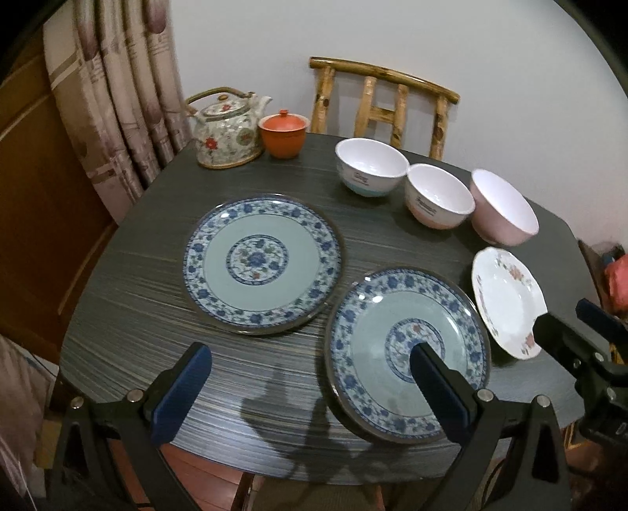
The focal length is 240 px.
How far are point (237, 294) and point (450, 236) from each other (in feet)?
1.068

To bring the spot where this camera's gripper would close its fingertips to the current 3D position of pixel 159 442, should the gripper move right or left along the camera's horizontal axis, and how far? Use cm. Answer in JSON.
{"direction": "left", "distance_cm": 4.8}

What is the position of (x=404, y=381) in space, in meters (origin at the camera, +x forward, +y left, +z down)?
(0.214, -0.096, 0.112)

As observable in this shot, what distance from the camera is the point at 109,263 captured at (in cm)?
27.0

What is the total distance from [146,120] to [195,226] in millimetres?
657

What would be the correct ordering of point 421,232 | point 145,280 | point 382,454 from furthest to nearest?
1. point 421,232
2. point 145,280
3. point 382,454

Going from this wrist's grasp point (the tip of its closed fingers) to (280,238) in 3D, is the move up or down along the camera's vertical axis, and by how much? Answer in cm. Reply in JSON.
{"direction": "up", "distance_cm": 7.6}

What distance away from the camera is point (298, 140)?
0.381 m

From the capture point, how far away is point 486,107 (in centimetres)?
43.5

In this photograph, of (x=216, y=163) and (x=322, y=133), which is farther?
(x=322, y=133)

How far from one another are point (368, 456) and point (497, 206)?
45.1cm

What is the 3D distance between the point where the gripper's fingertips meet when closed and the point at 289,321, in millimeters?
102

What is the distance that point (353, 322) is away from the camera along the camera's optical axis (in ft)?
0.790

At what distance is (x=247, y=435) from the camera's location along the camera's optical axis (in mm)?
183

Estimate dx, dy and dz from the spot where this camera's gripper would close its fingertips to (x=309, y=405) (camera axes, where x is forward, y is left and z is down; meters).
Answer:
(0.073, 0.000, 0.093)

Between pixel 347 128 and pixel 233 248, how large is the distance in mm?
590

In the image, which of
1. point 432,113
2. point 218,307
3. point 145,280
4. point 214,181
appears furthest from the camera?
point 432,113

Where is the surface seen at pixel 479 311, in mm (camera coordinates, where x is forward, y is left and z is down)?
(235, -204, 49)

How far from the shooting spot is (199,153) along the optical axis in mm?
376

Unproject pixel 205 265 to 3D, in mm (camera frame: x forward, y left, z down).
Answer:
(269, 125, -6)

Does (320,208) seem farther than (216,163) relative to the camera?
No

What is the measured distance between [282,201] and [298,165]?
0.127 metres

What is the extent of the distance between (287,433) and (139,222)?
36.7 centimetres

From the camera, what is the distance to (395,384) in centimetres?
21.1

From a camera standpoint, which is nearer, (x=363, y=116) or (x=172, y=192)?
(x=172, y=192)

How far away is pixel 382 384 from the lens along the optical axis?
211 millimetres

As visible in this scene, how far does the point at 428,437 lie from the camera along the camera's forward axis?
167 millimetres
